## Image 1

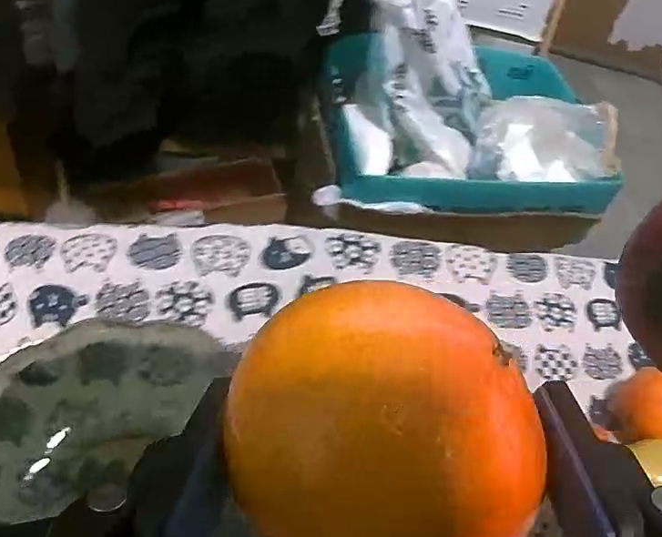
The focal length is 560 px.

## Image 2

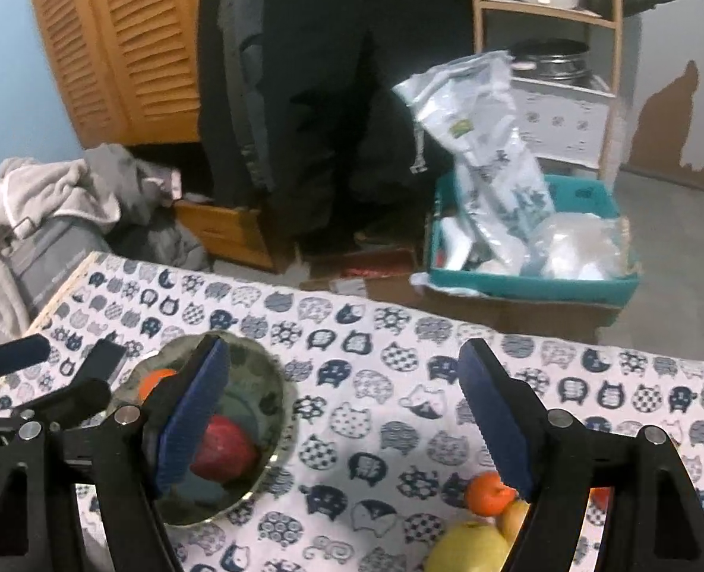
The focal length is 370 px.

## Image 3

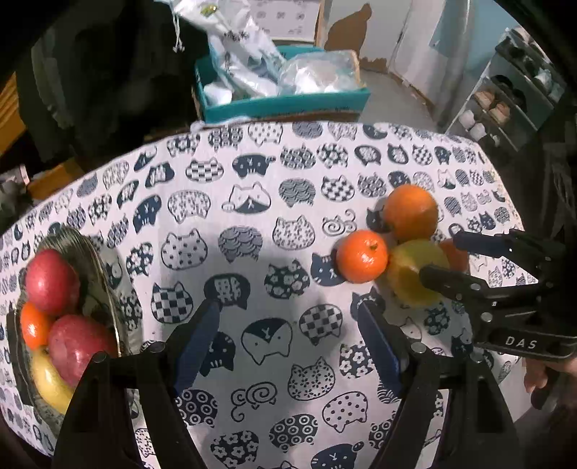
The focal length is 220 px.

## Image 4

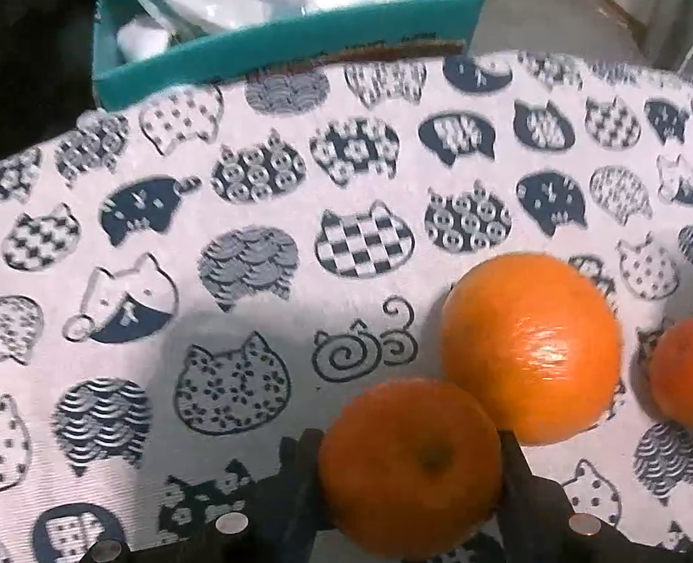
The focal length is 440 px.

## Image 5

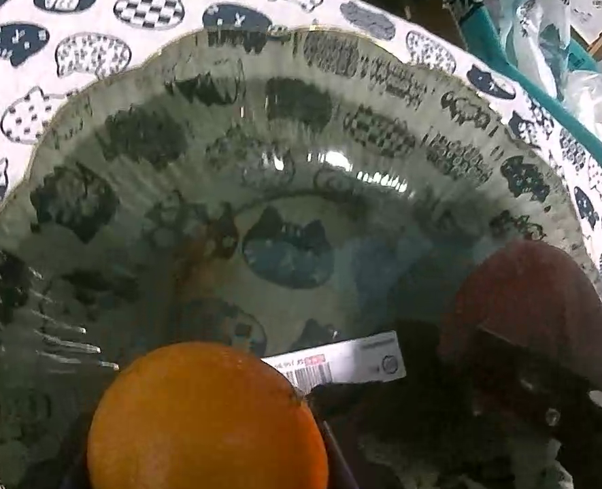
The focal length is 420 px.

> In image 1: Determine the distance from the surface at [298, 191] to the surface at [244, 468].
about 66.9 centimeters
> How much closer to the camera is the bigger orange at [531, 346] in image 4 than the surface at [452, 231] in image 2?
51.2 centimeters
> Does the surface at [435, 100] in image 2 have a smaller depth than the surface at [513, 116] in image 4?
nope
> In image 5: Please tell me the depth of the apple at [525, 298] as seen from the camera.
about 11.2 centimeters
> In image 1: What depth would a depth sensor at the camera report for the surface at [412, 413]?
about 8.3 centimeters
